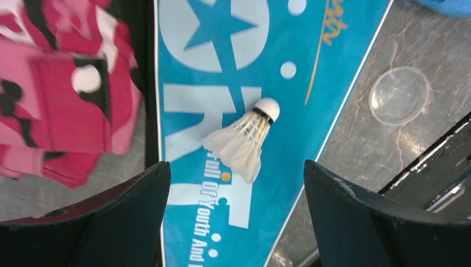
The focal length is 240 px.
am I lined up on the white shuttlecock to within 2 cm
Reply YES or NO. NO
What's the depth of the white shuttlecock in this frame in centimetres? 22.3
